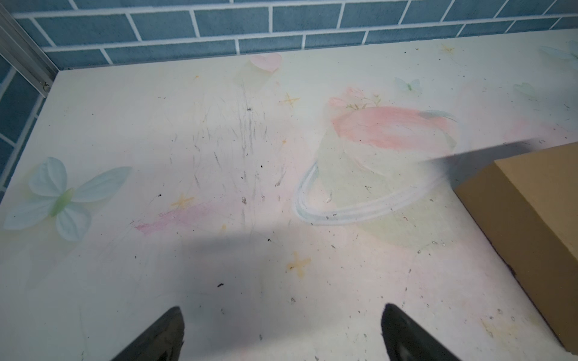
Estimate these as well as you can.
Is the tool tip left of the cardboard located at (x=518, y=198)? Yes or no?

yes

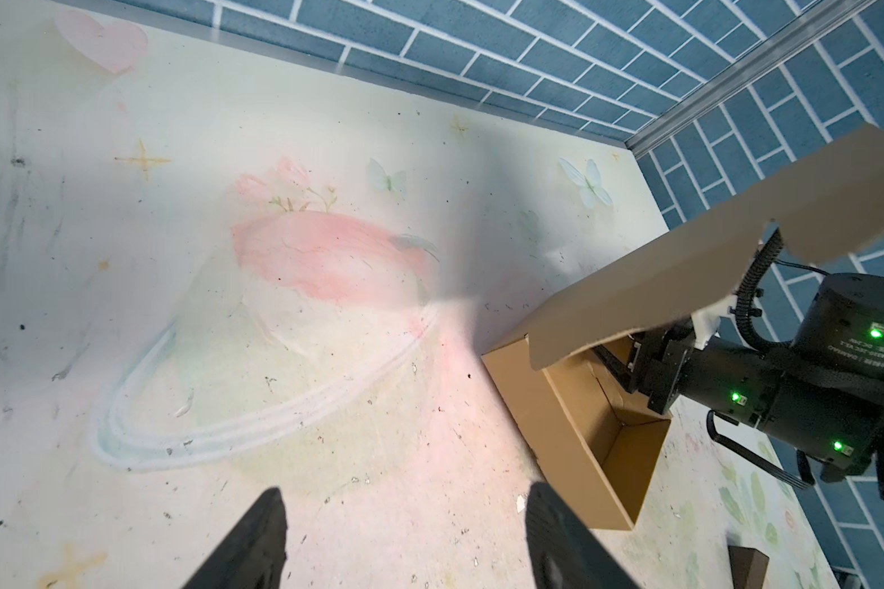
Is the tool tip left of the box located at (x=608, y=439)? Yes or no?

yes

